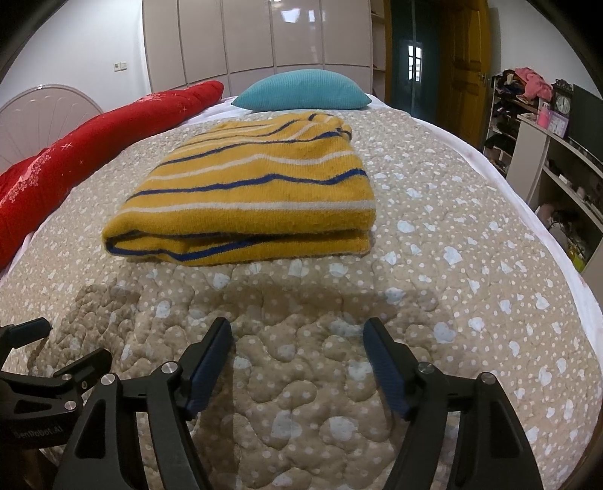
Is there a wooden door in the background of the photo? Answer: Yes, there is a wooden door in the background.
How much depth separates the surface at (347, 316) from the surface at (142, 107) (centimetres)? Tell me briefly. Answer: The surface at (142, 107) sits 40.8 cm further back.
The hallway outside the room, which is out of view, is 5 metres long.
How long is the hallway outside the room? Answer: 5 metres
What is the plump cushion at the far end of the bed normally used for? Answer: It is normally used to support a person's head while they rest or sleep.
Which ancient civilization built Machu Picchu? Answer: The Inca
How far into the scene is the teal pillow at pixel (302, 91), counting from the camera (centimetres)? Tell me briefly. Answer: 57.5 cm.
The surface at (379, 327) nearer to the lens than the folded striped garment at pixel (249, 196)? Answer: yes
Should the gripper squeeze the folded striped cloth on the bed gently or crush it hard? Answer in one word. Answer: Gently
